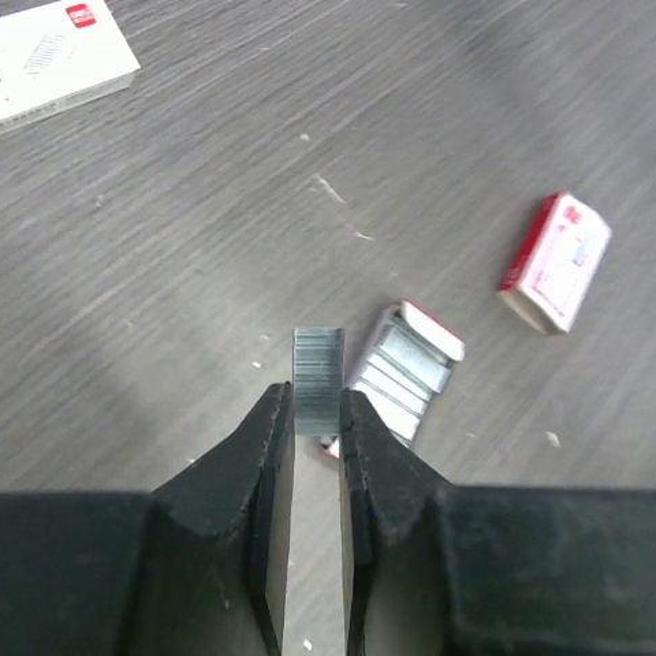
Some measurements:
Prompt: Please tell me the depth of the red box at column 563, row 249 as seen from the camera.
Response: 29.9 cm

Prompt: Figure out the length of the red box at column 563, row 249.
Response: 7.1 cm

